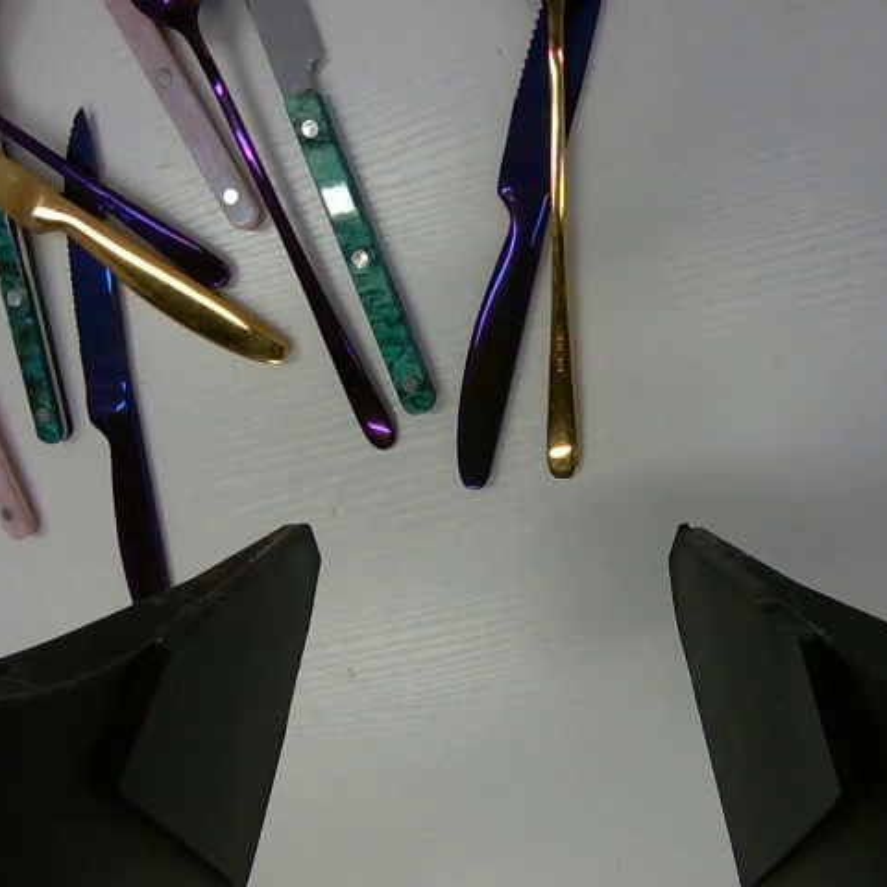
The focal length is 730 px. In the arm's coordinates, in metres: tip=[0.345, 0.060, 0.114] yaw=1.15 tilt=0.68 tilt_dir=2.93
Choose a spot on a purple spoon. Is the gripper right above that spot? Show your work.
Purple spoon: at (377, 429)
Going straight down, the gripper lands at: (547, 440)
Offset right in the picture ≈ -0.062 m
Offset up in the picture ≈ 0.003 m
Picture right, in the arm's axes = (cos(yaw), sin(yaw)) = (cos(1.15), sin(1.15)) = (0.408, 0.913)
Picture up, in the arm's axes = (-sin(yaw), cos(yaw)) = (-0.913, 0.408)
Move = offset right * picture right + offset up * picture up = -0.062 * (0.408, 0.913) + 0.003 * (-0.913, 0.408) = (-0.028, -0.055) m
Goal = tip + move = (0.345, 0.060) + (-0.028, -0.055) = (0.317, 0.005) m
Length of the move = sqrt((-0.028)^2 + (-0.055)^2) = 0.062 m
Lined up (within 0.02 m)? 0.062 >= 0.02, so no
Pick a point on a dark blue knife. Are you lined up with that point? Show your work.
Dark blue knife: at (95, 285)
Going straight down, the gripper lands at: (547, 440)
Offset right in the picture ≈ -0.171 m
Offset up in the picture ≈ 0.056 m
Picture right, in the arm's axes = (cos(yaw), sin(yaw)) = (cos(1.15), sin(1.15)) = (0.408, 0.913)
Picture up, in the arm's axes = (-sin(yaw), cos(yaw)) = (-0.913, 0.408)
Move = offset right * picture right + offset up * picture up = -0.171 * (0.408, 0.913) + 0.056 * (-0.913, 0.408) = (-0.121, -0.133) m
Goal = tip + move = (0.345, 0.060) + (-0.121, -0.133) = (0.224, -0.073) m
Length of the move = sqrt((-0.121)^2 + (-0.133)^2) = 0.180 m
Lined up (within 0.02 m)? 0.180 >= 0.02, so no
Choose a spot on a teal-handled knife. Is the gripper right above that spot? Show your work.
Teal-handled knife: at (287, 32)
Going straight down, the gripper lands at: (547, 440)
Offset right in the picture ≈ -0.087 m
Offset up in the picture ≈ 0.138 m
Picture right, in the arm's axes = (cos(yaw), sin(yaw)) = (cos(1.15), sin(1.15)) = (0.408, 0.913)
Picture up, in the arm's axes = (-sin(yaw), cos(yaw)) = (-0.913, 0.408)
Move = offset right * picture right + offset up * picture up = -0.087 * (0.408, 0.913) + 0.138 * (-0.913, 0.408) = (-0.161, -0.023) m
Goal = tip + move = (0.345, 0.060) + (-0.161, -0.023) = (0.184, 0.037) m
Length of the move = sqrt((-0.161)^2 + (-0.023)^2) = 0.163 m
Lined up (within 0.02 m)? 0.163 >= 0.02, so no
